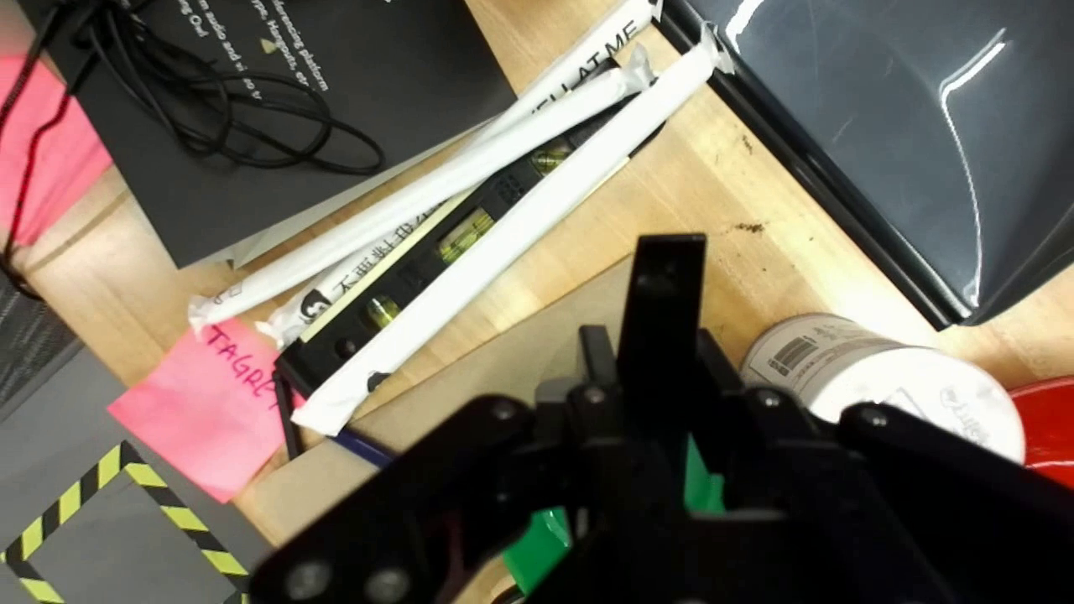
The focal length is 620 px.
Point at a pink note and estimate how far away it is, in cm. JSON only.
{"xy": [205, 411], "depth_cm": 31.5}
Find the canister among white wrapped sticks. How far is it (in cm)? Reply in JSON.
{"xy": [519, 231], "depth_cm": 27.5}
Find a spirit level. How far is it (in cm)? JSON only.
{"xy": [466, 236], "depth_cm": 28.9}
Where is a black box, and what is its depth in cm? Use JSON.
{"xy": [377, 84], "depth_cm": 28.3}
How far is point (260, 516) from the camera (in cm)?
30.1
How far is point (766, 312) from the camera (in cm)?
30.6
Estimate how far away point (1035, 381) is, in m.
0.282
